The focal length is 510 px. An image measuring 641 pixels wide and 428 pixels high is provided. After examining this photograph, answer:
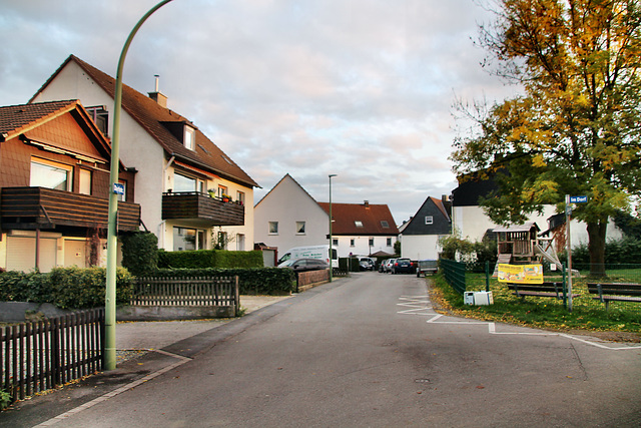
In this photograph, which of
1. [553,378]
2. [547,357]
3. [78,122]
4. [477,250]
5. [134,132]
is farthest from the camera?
[477,250]

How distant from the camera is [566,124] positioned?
22.4 meters

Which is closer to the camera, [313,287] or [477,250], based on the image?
[313,287]

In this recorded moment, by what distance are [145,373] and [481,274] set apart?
30002mm

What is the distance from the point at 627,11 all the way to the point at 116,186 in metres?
22.9

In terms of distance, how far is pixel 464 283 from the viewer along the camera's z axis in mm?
16766

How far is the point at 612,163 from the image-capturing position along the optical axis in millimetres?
20828

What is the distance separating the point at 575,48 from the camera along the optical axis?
22.5 metres

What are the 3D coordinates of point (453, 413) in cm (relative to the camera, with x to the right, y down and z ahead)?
(146, 219, 561)

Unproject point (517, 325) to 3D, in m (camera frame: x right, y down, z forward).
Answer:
(4.73, 2.67, 12.26)

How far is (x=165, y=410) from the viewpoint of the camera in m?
6.18

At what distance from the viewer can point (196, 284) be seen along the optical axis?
48.1ft

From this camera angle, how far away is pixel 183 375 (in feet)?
26.3

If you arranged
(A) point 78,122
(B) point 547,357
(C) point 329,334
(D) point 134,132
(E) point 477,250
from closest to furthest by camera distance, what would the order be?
1. (B) point 547,357
2. (C) point 329,334
3. (A) point 78,122
4. (D) point 134,132
5. (E) point 477,250

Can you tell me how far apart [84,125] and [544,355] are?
19240mm

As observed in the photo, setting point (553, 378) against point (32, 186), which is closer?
point (553, 378)

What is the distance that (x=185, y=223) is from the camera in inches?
1067

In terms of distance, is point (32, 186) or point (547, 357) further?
point (32, 186)

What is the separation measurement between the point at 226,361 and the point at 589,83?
22.0 metres

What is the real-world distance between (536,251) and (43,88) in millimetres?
28814

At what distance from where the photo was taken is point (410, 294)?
22516mm

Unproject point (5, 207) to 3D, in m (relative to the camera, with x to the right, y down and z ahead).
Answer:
(-10.56, -0.20, 17.09)

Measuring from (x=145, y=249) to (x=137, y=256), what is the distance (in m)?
0.44
